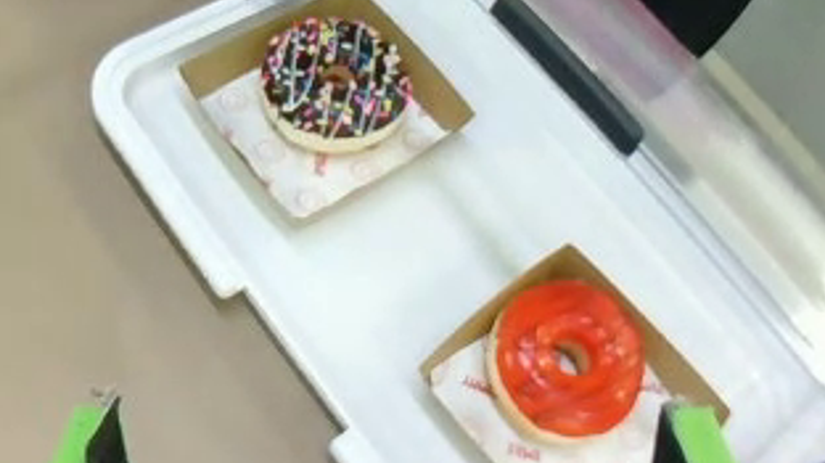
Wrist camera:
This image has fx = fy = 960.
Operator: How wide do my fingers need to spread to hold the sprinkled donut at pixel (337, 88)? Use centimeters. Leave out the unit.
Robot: 9.1
